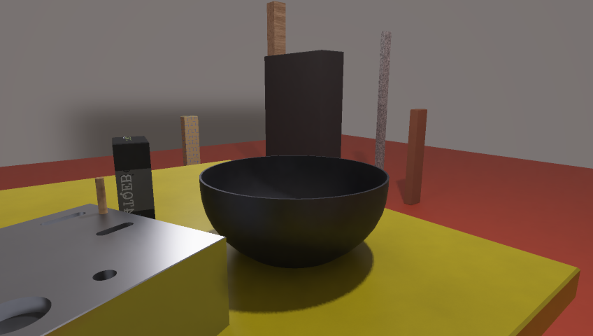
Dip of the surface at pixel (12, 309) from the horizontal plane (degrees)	90°
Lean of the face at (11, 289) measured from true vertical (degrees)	90°
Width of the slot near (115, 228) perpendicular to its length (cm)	0.8 centimetres
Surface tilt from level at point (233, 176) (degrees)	84°
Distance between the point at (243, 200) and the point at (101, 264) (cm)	10.3 centimetres
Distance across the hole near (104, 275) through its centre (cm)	1.1 centimetres
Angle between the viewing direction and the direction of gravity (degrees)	78°
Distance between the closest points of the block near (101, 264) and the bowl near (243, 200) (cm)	4.2 centimetres
